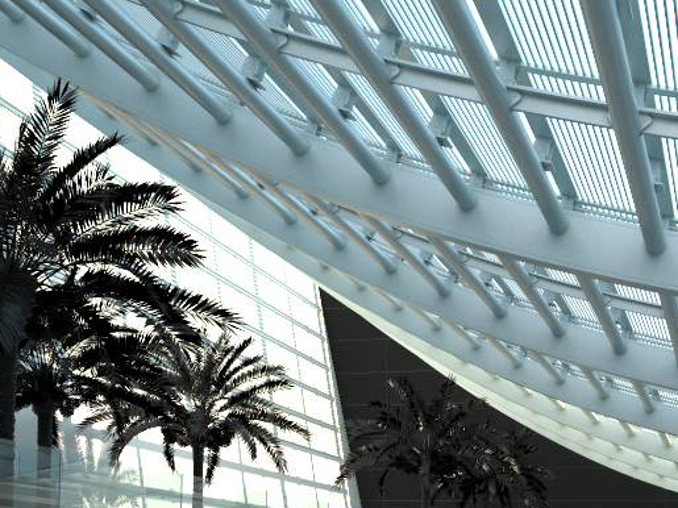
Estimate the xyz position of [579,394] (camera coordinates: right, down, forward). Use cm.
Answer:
(484, 273, 2295)

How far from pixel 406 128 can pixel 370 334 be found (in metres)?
35.3

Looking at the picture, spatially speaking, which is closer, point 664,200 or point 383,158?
point 664,200

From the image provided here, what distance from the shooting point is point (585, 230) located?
11.3m

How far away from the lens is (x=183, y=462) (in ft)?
98.5

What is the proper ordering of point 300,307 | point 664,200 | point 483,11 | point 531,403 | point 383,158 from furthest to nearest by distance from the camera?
point 300,307 → point 531,403 → point 383,158 → point 664,200 → point 483,11

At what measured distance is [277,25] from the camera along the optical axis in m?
9.47

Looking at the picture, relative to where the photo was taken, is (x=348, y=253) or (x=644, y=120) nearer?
(x=644, y=120)

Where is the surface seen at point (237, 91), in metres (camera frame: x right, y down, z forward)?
(-0.89, -1.40, 11.07)

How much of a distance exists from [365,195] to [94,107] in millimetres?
10029

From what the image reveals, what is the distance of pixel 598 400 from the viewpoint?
897 inches

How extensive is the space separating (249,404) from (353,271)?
969 centimetres

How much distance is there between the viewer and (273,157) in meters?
12.6

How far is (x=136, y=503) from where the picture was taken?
14.0 m

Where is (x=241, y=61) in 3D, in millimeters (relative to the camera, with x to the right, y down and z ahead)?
(-892, -1731, 11611)

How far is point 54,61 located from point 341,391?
31852 millimetres

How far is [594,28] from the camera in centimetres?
685

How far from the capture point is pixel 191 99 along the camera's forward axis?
1311 cm

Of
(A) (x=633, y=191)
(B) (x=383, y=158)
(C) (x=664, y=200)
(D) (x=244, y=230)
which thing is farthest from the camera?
(D) (x=244, y=230)

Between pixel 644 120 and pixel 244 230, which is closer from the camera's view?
pixel 644 120

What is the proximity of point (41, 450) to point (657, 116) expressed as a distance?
7.30m

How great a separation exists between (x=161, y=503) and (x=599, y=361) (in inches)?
267

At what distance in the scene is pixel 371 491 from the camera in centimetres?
4320
